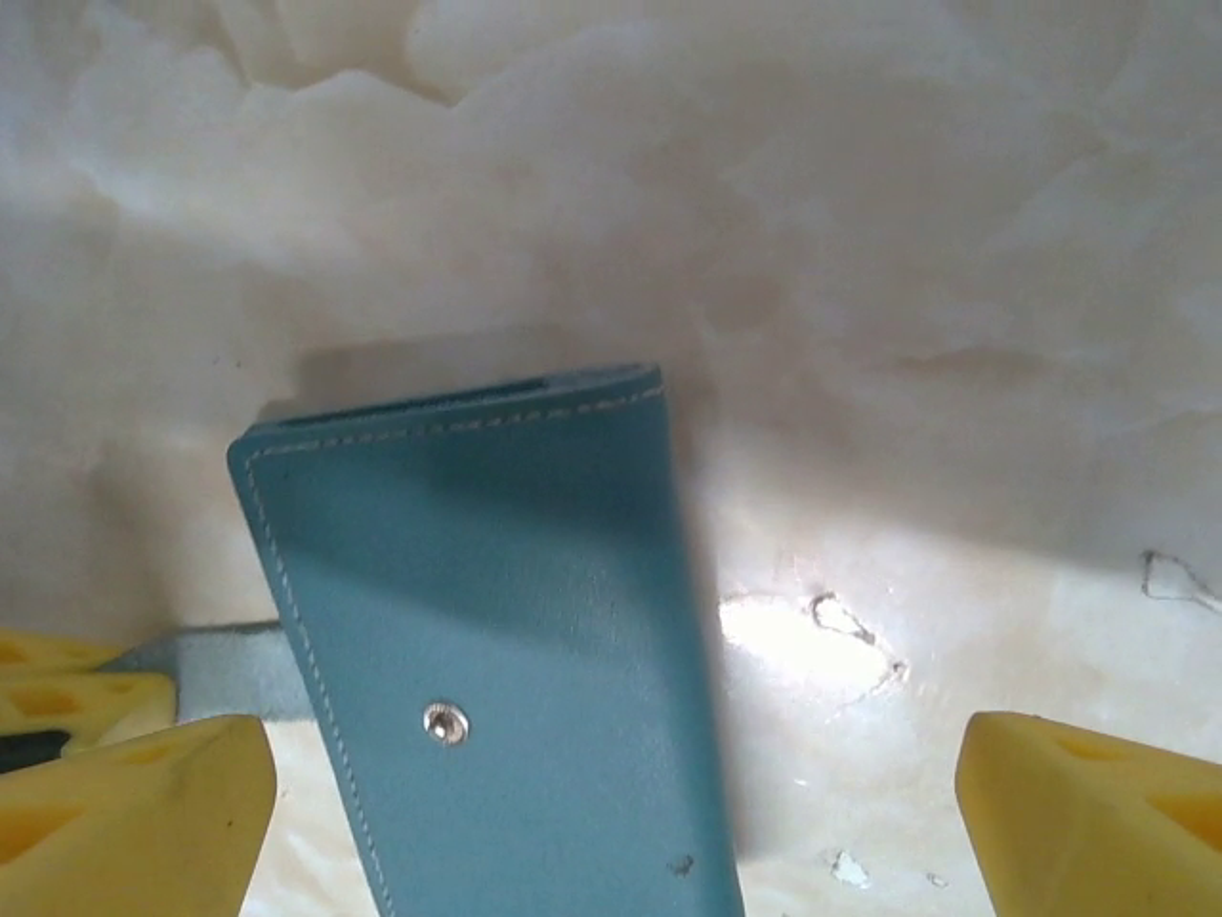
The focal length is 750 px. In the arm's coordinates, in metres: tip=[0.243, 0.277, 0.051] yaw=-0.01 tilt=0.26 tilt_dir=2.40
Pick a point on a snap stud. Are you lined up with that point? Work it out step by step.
Snap stud: pixel (443, 721)
Spot straight below the gripper: (644, 654)
Error right in the picture: about -0.034 m
Error up in the picture: about -0.016 m
Picture right, in the arm's axes = (cos(yaw), sin(yaw)) = (cos(-0.01), sin(-0.01)) = (1.000, -0.010)
Picture up, in the arm's axes = (-sin(yaw), cos(yaw)) = (0.010, 1.000)
Move = error right * picture right + error up * picture up = -0.034 * (1.000, -0.010) + (-0.016) * (0.010, 1.000) = (-0.034, -0.016) m
New position = tip + move = (0.243, 0.277) + (-0.034, -0.016) = (0.209, 0.261) m
Length of the move = sqrt((-0.034)^2 + (-0.016)^2) = 0.038 m
Lined up (within 0.02 m)? 0.038 >= 0.02, so no
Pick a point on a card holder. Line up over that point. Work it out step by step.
Card holder: pixel (516, 631)
Spot straight below the gripper: (644, 654)
Error right in the picture: about -0.020 m
Error up in the picture: about 0.002 m
Picture right, in the arm's axes = (cos(yaw), sin(yaw)) = (cos(-0.01), sin(-0.01)) = (1.000, -0.010)
Picture up, in the arm's axes = (-sin(yaw), cos(yaw)) = (0.010, 1.000)
Move = error right * picture right + error up * picture up = -0.020 * (1.000, -0.010) + 0.002 * (0.010, 1.000) = (-0.020, 0.002) m
New position = tip + move = (0.243, 0.277) + (-0.020, 0.002) = (0.223, 0.279) m
Length of the move = sqrt((-0.020)^2 + 0.002^2) = 0.02010 m
Lined up already (within 0.02 m)? 0.02010 >= 0.02, so no
